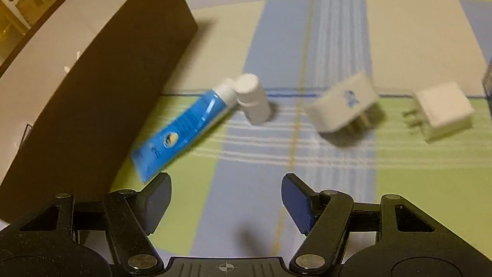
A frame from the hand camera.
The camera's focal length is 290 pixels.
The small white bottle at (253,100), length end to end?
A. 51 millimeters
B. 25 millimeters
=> A. 51 millimeters
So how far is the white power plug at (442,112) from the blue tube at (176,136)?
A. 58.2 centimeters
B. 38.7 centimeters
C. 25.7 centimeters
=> C. 25.7 centimeters
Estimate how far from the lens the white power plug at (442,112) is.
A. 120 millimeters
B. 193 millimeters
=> B. 193 millimeters
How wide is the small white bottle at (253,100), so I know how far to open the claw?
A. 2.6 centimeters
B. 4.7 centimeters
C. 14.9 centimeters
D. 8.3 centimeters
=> A. 2.6 centimeters
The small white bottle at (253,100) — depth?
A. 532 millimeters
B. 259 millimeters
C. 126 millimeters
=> B. 259 millimeters
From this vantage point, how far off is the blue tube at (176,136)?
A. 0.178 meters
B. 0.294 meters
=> B. 0.294 meters
